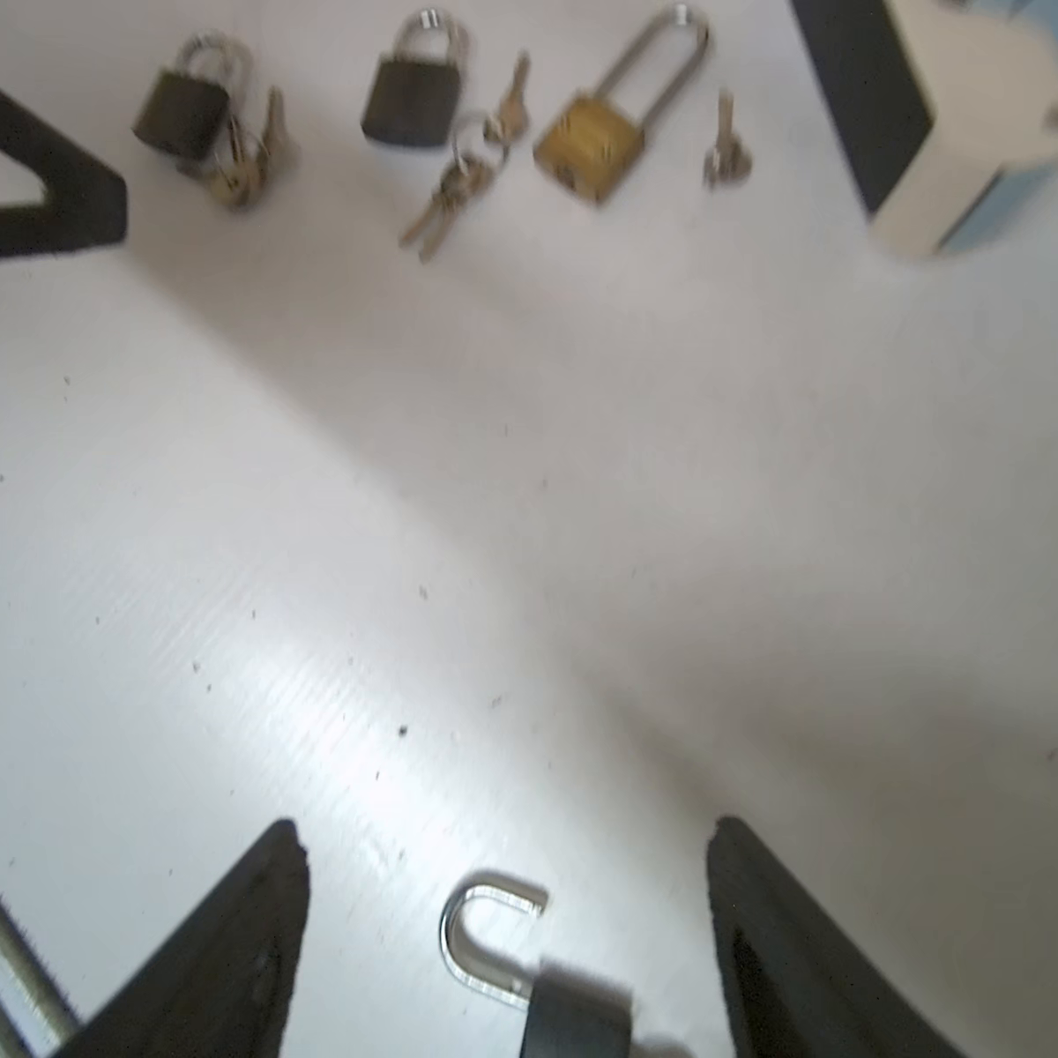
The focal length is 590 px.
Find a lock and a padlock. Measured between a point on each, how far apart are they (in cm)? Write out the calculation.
Lock: pixel (189, 100), depth ≈ 24.2 cm
Padlock: pixel (419, 85), depth ≈ 22.1 cm
Difference in the image plane ≈ 9.7 cm
Depth difference = 24.2 - 22.1 = 2.1 cm
Straight-line distance = √(difference in the image plane² + depth difference²) = √(9.7² + 2.1²) = 9.9 cm
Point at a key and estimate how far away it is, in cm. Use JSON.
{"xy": [730, 160], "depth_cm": 20.3}
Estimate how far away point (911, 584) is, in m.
0.173
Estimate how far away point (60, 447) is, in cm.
23.3
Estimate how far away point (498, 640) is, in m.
0.190
